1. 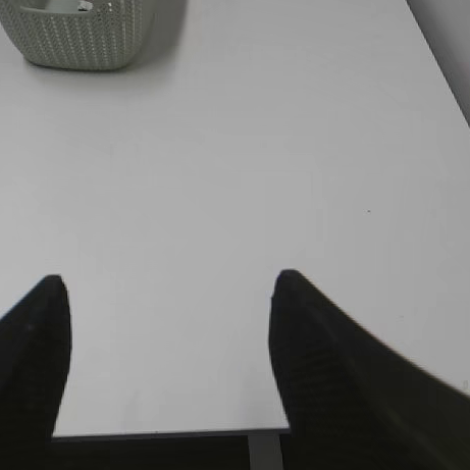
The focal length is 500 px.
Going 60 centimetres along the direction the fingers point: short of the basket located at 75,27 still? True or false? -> False
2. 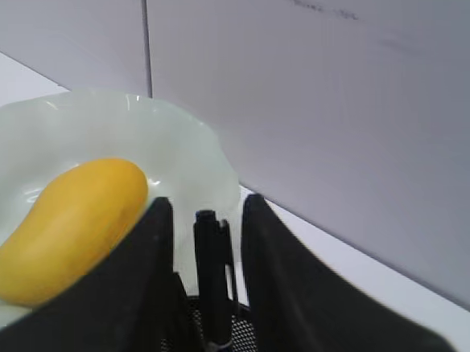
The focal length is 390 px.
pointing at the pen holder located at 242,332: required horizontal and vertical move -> Right 1.8 centimetres, down 10.9 centimetres
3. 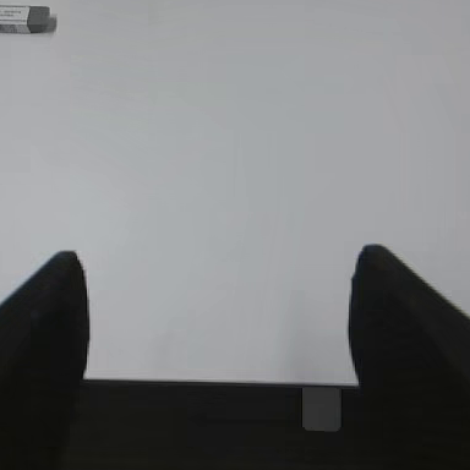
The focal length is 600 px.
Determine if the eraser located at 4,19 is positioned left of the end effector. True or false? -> True
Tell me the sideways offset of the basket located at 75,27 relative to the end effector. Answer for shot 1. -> Left 7.9 centimetres
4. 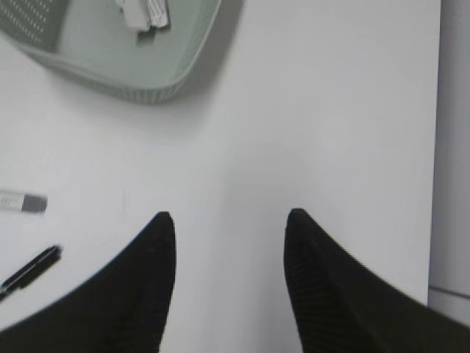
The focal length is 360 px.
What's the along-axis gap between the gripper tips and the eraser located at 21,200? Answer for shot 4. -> 16.5 centimetres
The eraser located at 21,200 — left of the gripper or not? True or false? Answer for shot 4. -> True
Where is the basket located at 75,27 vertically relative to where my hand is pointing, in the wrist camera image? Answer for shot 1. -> Up 3.4 centimetres
